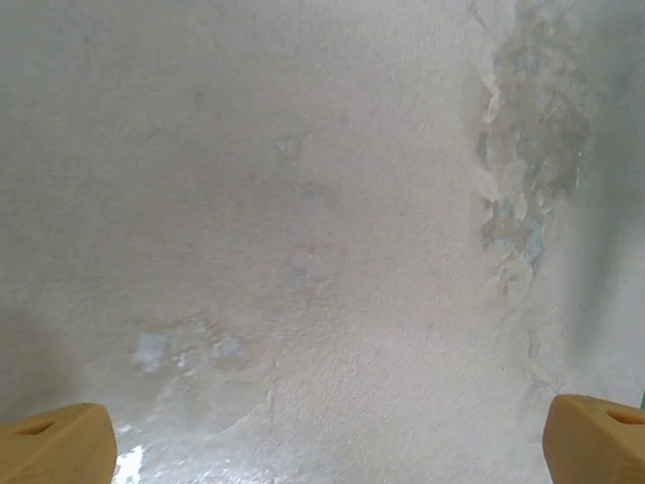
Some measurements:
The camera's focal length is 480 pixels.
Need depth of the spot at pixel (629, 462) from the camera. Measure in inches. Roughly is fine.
Approx. 3 in.
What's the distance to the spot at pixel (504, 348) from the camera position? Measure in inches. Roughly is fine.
Approx. 8 in.
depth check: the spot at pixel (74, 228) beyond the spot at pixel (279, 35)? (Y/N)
N.
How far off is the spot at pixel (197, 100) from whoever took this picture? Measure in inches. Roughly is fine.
Approx. 5 in.
